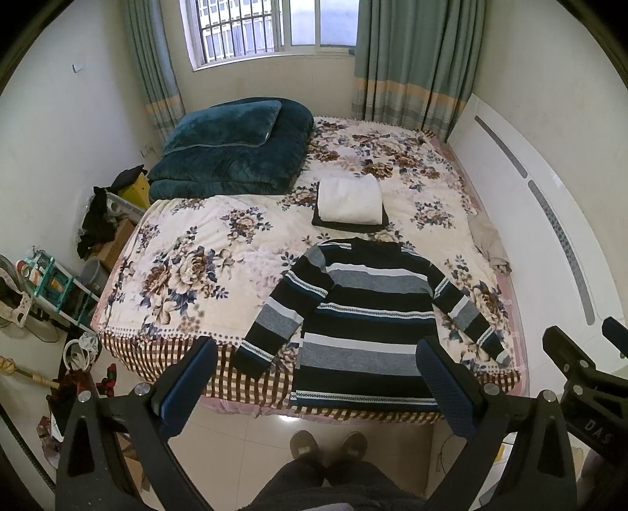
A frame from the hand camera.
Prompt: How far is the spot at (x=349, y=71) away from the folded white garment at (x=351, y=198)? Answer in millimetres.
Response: 1233 mm

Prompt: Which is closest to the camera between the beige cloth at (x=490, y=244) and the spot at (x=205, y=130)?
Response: The beige cloth at (x=490, y=244)

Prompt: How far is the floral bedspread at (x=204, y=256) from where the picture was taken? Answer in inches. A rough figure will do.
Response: 34 in

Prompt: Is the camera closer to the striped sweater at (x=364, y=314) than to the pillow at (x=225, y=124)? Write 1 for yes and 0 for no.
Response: 1

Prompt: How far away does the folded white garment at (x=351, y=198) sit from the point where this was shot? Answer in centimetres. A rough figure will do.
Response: 87 cm

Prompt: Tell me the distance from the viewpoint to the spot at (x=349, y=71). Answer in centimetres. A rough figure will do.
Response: 131 cm

